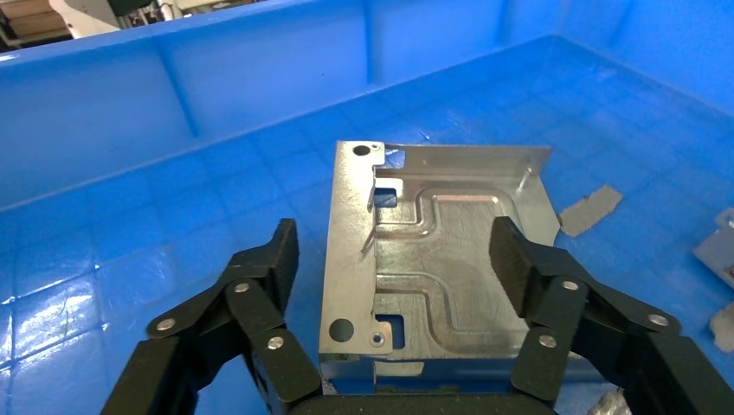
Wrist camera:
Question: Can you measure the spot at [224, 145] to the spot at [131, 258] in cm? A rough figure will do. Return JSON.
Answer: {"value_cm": 15}

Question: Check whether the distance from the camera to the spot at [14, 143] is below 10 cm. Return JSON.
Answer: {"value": false}

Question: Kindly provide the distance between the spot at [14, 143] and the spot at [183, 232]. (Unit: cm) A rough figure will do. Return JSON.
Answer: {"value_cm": 16}

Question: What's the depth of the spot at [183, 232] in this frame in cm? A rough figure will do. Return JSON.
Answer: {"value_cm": 32}

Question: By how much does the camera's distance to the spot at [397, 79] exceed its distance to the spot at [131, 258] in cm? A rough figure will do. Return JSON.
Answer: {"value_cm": 18}

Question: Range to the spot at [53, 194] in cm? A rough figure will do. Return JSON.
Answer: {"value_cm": 36}

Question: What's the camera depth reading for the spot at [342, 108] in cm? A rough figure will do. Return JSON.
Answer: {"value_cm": 45}

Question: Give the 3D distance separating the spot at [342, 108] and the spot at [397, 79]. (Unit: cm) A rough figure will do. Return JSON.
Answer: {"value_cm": 9}

